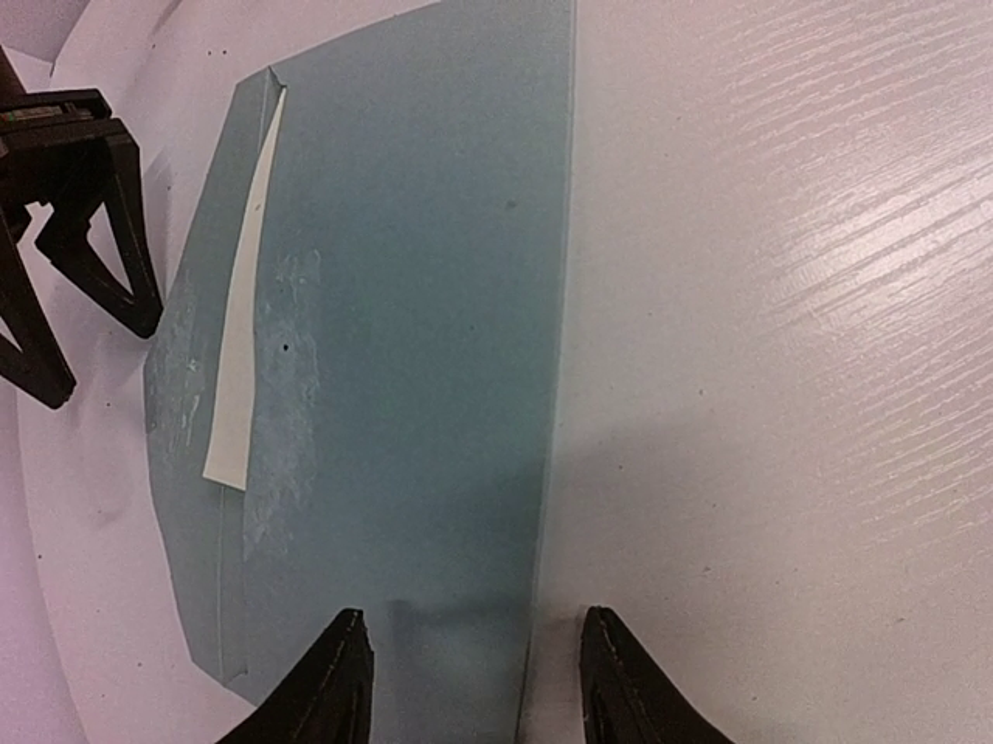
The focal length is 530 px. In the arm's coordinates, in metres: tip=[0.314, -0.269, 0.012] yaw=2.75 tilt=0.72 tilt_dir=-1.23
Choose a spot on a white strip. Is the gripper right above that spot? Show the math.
White strip: pixel (225, 465)
Where the gripper would land: (503, 619)
Gap right in the image: about -0.098 m
Gap up in the image: about 0.025 m
Image right, in the arm's axes = (cos(yaw), sin(yaw)) = (cos(2.75), sin(2.75)) = (-0.924, 0.382)
Image up, in the arm's axes = (-sin(yaw), cos(yaw)) = (-0.382, -0.924)
Move = gap right * image right + gap up * image up = -0.098 * (-0.924, 0.382) + 0.025 * (-0.382, -0.924) = (0.081, -0.061) m
Target = tip + move = (0.314, -0.269) + (0.081, -0.061) = (0.395, -0.330) m
Length of the move = sqrt(0.081^2 + (-0.061)^2) = 0.101 m
Lined up (within 0.02 m)? 0.101 >= 0.02, so no
